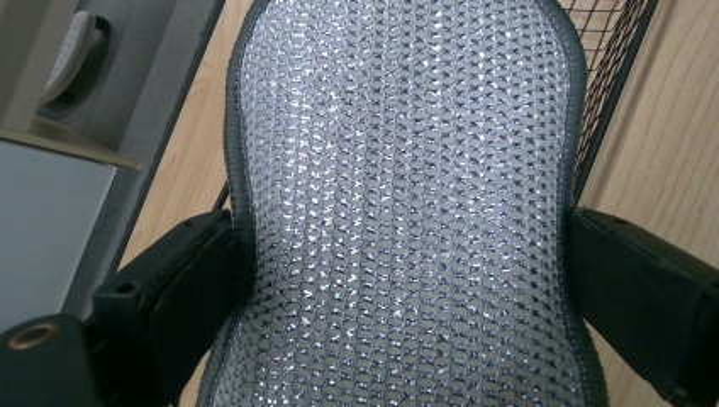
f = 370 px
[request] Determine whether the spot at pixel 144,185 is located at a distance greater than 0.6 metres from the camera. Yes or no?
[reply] yes
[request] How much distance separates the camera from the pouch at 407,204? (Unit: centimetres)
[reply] 7.9 centimetres
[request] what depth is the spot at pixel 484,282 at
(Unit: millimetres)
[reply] 78 millimetres
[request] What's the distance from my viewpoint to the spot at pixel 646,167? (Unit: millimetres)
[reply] 206 millimetres
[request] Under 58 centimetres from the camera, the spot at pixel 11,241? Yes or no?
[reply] no
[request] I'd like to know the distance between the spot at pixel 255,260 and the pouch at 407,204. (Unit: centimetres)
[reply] 3.6 centimetres
